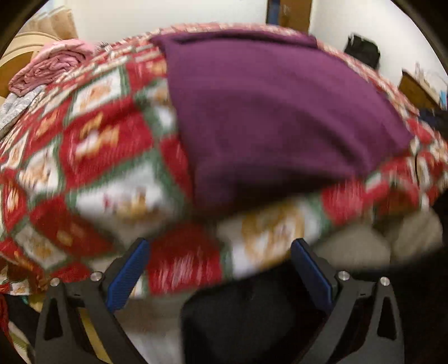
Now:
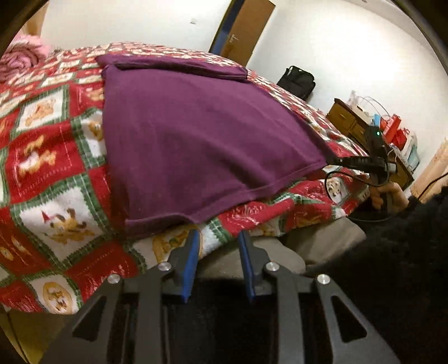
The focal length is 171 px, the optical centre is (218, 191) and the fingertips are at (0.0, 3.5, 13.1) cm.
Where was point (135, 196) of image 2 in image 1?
[219, 166]
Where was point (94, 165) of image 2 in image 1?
[166, 136]
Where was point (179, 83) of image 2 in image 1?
[248, 49]
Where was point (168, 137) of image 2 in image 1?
[248, 103]
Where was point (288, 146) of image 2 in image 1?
[376, 119]
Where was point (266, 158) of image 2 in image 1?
[359, 129]
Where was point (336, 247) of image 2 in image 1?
[419, 242]
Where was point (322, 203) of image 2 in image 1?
[411, 188]
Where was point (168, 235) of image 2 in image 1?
[261, 215]
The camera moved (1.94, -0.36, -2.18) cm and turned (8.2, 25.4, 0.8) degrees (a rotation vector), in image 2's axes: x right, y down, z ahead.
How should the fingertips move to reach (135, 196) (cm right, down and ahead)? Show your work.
In image 1: (219, 166)
Lens distortion: small
With the camera's turn undone = (219, 166) rotated by (-8.2, -25.4, -0.8) degrees = (138, 190)
Disparity in y = 190 - 196 = -6 px, too small to triangulate
Estimated depth ~ 12.0 cm
Right of the camera ~ -6.4 cm
Down from the camera ~ 0.4 cm
From the fingertips = (right, down, depth) - fingertips = (-6.4, 0.4, 12.0) - (0.0, 3.5, 13.1) = (-6.4, -3.1, -1.1) cm
Between the fingers? no
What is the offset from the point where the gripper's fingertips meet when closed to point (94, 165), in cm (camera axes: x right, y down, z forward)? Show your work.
In image 1: (166, 136)
Lens distortion: too large to triangulate
Estimated depth ~ 12.1 cm
Right of the camera ~ -11.0 cm
Down from the camera ~ -2.2 cm
From the fingertips = (right, down, depth) - fingertips = (-11.0, -2.2, 12.1) - (0.0, 3.5, 13.1) = (-11.0, -5.7, -1.0) cm
Between the fingers? no
